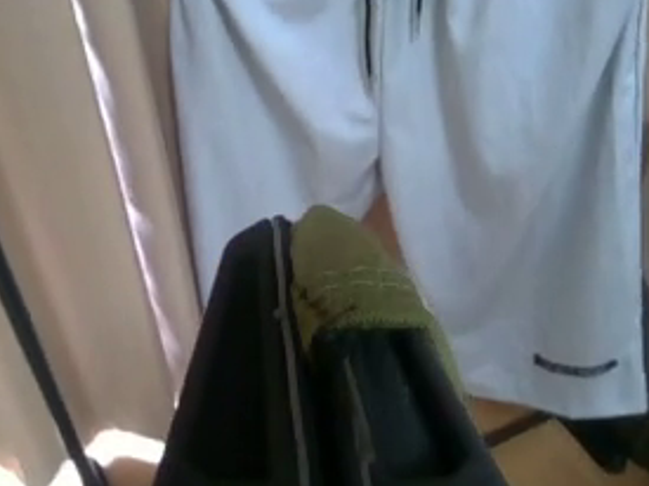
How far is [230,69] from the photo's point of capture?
0.851m

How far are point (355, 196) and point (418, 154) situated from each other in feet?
0.391

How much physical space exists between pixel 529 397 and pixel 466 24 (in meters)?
0.539

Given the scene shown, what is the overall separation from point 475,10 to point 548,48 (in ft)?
0.240

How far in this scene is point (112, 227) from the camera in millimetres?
978

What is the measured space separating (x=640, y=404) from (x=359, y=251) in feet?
3.281

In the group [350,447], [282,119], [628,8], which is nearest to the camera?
[350,447]

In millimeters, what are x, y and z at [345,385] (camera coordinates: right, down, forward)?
(2, 17, 91)

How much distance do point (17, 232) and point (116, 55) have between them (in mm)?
294

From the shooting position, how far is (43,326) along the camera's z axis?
1.066m

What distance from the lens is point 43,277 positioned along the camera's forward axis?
102.8cm

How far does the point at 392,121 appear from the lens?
0.838m

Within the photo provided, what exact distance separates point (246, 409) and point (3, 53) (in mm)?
824

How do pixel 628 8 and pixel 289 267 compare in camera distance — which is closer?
pixel 289 267

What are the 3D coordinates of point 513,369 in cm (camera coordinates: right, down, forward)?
(24.3, 16.7, 104.9)

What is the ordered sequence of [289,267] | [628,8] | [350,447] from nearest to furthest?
[350,447], [289,267], [628,8]

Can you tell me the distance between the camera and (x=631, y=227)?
849mm

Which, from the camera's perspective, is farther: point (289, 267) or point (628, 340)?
point (628, 340)

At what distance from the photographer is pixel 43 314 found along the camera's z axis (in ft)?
3.476

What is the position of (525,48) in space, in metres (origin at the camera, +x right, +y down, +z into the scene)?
(0.176, -0.175, 0.726)

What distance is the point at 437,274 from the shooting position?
3.105 feet

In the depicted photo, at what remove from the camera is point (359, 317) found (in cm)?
9.8

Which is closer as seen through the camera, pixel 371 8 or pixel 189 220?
pixel 371 8
